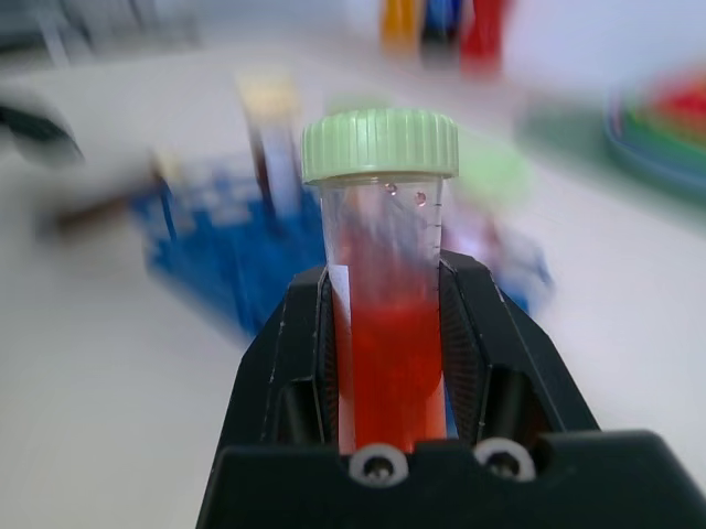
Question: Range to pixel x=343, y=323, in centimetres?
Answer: 9.2

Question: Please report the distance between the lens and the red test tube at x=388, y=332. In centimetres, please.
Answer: 8.9

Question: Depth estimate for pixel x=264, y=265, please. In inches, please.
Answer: 10.0

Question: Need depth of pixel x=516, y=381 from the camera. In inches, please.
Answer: 2.5

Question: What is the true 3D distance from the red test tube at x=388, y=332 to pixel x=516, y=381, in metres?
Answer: 0.030

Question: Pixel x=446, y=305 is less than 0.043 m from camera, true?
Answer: nope

